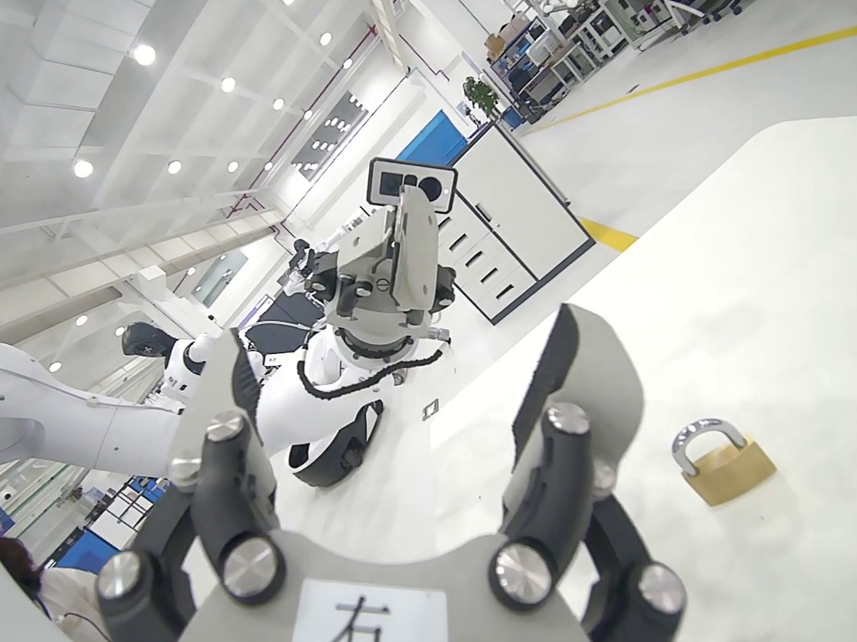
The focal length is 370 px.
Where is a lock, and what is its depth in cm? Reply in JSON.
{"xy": [730, 470], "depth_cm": 20.5}
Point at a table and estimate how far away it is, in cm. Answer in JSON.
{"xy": [763, 254], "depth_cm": 31.0}
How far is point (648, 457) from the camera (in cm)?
27.5
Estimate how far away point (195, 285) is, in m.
5.457
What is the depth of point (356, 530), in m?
1.935
